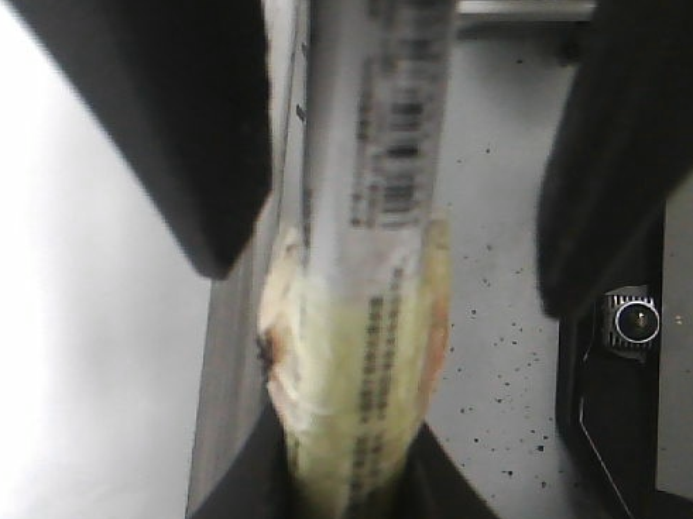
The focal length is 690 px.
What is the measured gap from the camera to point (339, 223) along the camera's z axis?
79 mm

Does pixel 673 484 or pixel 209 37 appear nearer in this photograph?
pixel 209 37

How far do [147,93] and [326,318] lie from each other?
0.03 m

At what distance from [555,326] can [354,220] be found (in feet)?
3.20

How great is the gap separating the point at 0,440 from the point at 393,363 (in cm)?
13.0

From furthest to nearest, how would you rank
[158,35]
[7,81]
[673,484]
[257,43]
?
[673,484] > [7,81] > [257,43] > [158,35]

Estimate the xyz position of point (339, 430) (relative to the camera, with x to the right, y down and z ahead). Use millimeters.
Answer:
(-1, 22, 88)

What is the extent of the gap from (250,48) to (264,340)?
0.04 meters

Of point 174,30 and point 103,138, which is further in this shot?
point 103,138

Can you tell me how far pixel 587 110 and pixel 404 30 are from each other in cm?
2.1

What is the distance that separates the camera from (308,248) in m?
0.08

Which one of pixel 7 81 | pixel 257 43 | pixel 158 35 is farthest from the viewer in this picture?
pixel 7 81

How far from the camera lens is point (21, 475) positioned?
0.18 metres

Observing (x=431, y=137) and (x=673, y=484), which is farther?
(x=673, y=484)

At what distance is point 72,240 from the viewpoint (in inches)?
7.26

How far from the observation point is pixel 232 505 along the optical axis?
0.08 metres

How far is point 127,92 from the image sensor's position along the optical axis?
6.2 cm

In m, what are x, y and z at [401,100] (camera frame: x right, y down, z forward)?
(0.006, -0.017, 0.074)

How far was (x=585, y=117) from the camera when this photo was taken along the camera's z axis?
0.201 ft

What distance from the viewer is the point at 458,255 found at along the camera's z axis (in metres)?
1.03

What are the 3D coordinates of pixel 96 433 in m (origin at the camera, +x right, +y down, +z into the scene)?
(-0.067, 0.047, 0.188)

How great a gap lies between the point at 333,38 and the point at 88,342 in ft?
0.46

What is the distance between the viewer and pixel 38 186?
17.9cm
